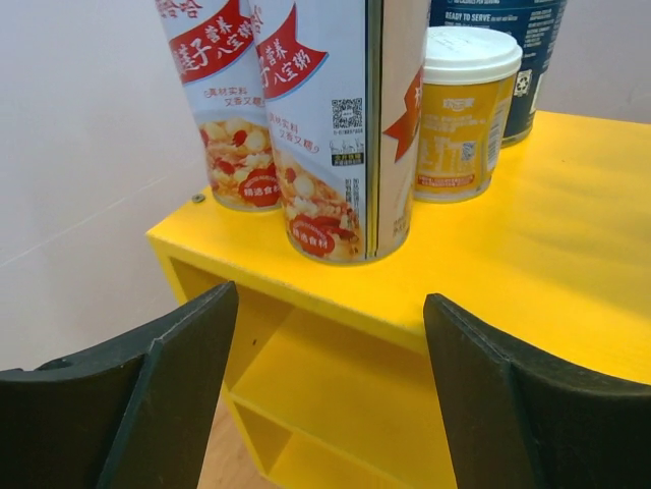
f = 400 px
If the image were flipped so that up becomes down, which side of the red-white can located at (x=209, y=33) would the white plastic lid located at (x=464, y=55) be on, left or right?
right
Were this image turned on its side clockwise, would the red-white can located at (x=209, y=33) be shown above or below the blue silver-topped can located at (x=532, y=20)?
above
